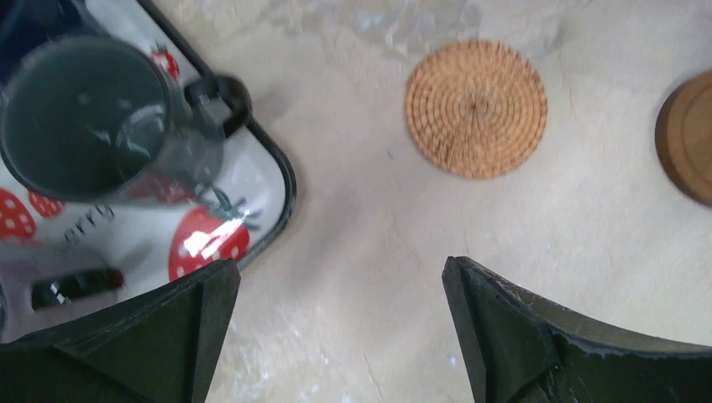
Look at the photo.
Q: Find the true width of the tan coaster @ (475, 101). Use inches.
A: approx. 4.2 in
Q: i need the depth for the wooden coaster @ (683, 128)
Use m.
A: approx. 0.265 m
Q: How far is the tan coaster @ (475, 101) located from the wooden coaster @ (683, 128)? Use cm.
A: approx. 15.5 cm
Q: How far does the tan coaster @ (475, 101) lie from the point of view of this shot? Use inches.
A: approx. 10.7 in
